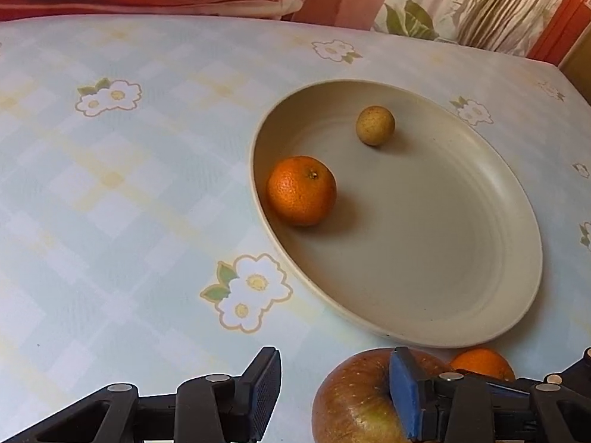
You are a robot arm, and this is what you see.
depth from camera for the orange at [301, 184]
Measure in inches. approximately 9 in
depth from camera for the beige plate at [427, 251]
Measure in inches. approximately 11 in
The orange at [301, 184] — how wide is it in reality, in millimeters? approximately 36 mm
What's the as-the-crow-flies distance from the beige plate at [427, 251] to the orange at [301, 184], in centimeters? approximately 9 cm
